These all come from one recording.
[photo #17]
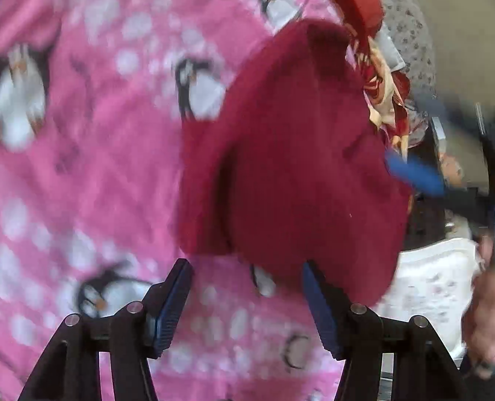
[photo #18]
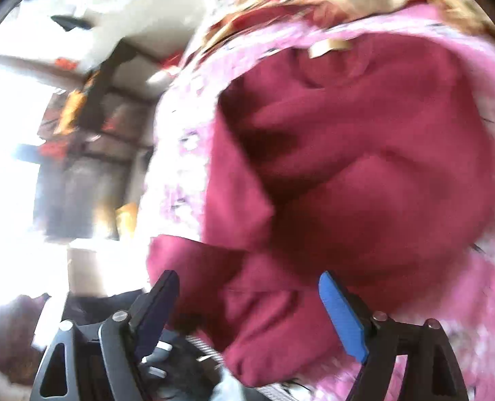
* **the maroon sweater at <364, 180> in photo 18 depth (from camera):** 18.6 cm.
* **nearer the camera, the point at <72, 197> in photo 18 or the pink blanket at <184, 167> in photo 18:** The pink blanket at <184, 167> in photo 18.
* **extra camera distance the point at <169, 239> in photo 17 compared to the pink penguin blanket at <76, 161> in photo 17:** 3.1 cm.
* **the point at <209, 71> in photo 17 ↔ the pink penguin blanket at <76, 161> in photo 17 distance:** 8.2 cm.
